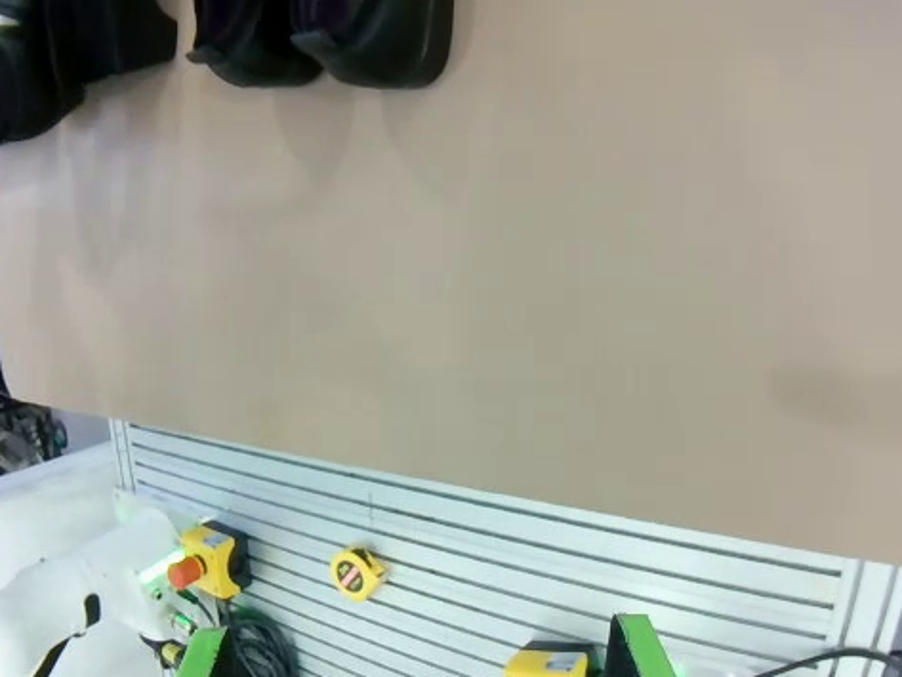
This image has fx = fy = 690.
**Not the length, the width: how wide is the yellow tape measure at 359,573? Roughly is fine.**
Something like 6 centimetres.

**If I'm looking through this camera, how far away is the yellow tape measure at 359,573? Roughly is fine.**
Around 76 centimetres.

